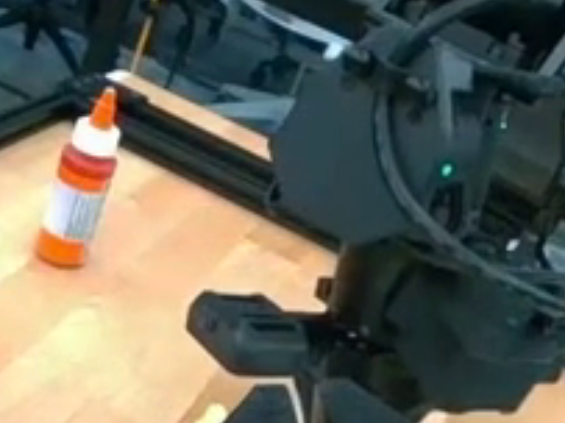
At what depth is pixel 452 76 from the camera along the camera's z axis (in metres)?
0.320

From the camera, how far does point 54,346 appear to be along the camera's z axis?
0.501 m

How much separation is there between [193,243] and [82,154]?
0.148 metres

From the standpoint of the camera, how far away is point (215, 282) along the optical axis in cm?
63.6

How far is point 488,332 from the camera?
363 mm

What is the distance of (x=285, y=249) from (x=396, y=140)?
408mm

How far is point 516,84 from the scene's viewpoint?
344 mm

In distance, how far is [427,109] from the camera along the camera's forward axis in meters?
0.318

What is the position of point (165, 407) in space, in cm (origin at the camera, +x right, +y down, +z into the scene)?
(-6.6, 10.9, 49.2)

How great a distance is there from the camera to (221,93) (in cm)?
346.2

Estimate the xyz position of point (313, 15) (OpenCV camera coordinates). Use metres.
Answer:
(0.033, -0.232, 1.097)

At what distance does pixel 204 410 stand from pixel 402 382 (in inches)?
6.31

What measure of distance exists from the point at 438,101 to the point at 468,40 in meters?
0.053

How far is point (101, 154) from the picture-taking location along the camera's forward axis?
55.4 centimetres

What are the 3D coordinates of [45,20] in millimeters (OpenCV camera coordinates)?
(-909, -725, 3421)

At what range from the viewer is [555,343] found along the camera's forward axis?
37.3 centimetres
